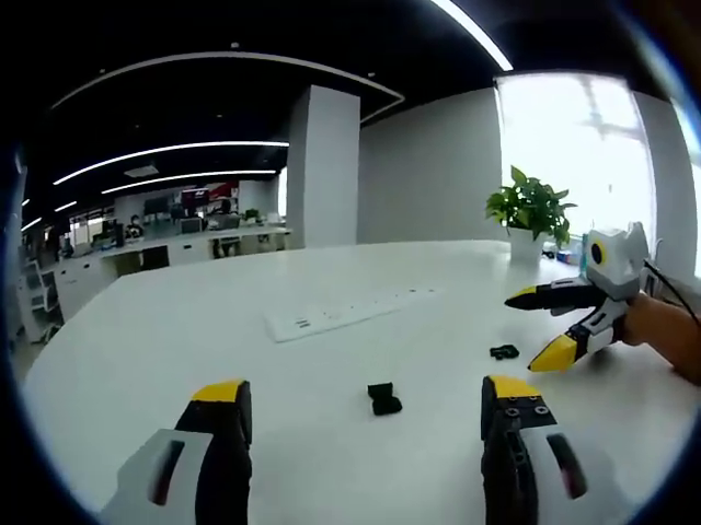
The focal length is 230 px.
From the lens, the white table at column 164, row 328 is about 22 centimetres away.
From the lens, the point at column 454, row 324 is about 28 centimetres away.
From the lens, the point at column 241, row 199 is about 492 centimetres away.
